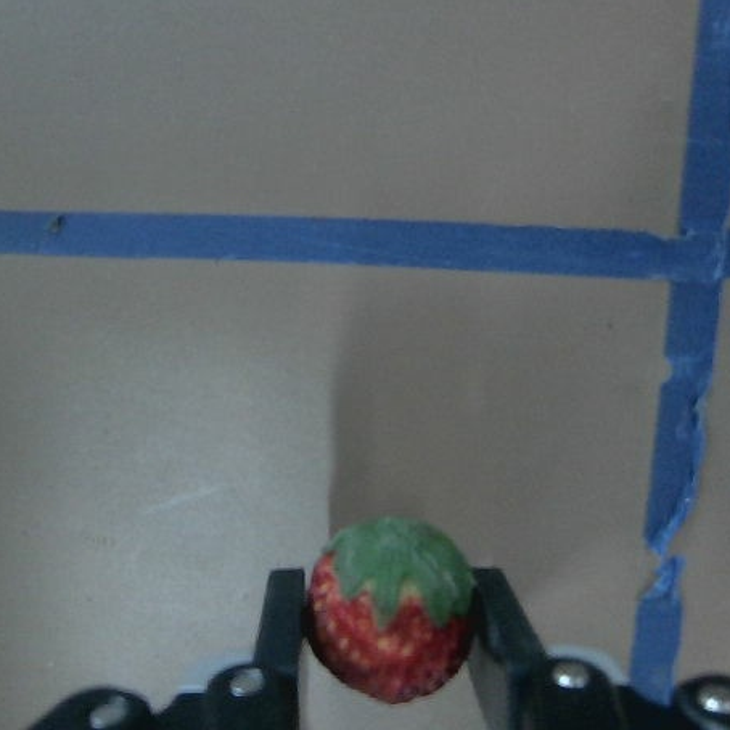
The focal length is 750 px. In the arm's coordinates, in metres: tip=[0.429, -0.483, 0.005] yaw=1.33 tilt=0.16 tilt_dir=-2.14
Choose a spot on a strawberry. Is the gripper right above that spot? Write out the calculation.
Strawberry: at (393, 584)
Spot straight below the gripper: (385, 615)
Error right in the picture ≈ 0.003 m
Error up in the picture ≈ 0.016 m
Picture right, in the arm's axes = (cos(yaw), sin(yaw)) = (cos(1.33), sin(1.33)) = (0.238, 0.971)
Picture up, in the arm's axes = (-sin(yaw), cos(yaw)) = (-0.971, 0.238)
Move = error right × picture right + error up × picture up = 0.003 × (0.238, 0.971) + 0.016 × (-0.971, 0.238) = (-0.015, 0.007) m
New position = tip + move = (0.429, -0.483) + (-0.015, 0.007) = (0.414, -0.476) m
Distance to move = √((-0.015)² + 0.007²) = 0.017 m
Lined up (within 0.02 m)? 0.017 < 0.02, so yes
